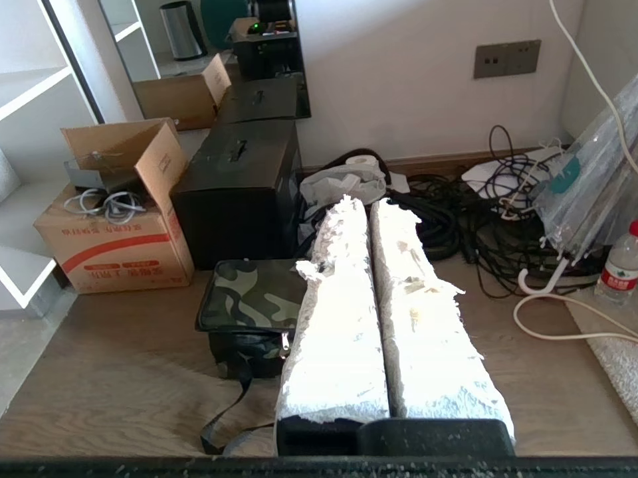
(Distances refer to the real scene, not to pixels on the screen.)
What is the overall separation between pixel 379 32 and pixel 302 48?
0.212 m

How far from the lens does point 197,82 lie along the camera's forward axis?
136.0 centimetres

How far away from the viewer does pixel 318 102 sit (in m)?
1.265

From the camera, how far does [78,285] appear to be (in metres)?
1.127

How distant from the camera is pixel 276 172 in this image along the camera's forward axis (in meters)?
1.022

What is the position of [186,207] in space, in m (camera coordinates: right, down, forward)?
(-0.312, -0.073, 1.029)

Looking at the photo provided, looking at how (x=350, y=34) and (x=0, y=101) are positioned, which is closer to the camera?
(x=0, y=101)

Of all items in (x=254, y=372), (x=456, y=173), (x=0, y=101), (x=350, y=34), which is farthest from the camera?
(x=456, y=173)

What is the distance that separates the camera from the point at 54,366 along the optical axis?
970mm

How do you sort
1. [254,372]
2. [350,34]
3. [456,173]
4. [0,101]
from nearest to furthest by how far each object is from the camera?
[254,372], [0,101], [350,34], [456,173]

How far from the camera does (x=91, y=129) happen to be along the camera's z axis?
3.686 feet

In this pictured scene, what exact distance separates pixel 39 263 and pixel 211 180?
1.556 feet

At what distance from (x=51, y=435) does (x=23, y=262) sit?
1.487ft

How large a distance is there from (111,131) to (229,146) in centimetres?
30.1

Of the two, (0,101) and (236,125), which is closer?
(0,101)

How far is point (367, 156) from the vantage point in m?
1.336

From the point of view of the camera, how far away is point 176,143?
1114 mm

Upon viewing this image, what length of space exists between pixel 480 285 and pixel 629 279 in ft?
0.958

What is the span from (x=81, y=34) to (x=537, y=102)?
129.5 centimetres

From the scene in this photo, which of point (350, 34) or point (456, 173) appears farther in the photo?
point (456, 173)

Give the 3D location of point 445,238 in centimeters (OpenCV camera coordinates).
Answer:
(33.1, -0.1, 111.3)

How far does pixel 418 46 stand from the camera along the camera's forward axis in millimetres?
1160

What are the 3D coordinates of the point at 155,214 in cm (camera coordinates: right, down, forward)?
(-36.8, -5.5, 98.0)
